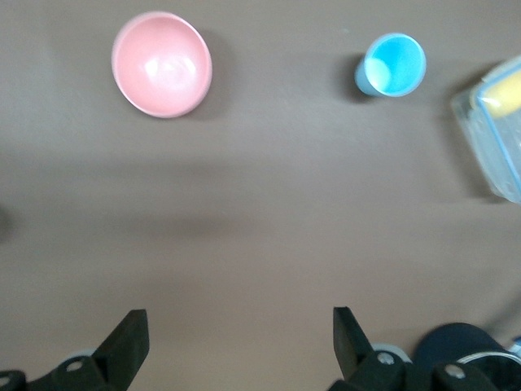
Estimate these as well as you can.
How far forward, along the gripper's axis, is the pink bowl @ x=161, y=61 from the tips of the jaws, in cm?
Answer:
33.5 centimetres
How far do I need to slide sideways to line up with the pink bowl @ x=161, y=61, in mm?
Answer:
137 millimetres left
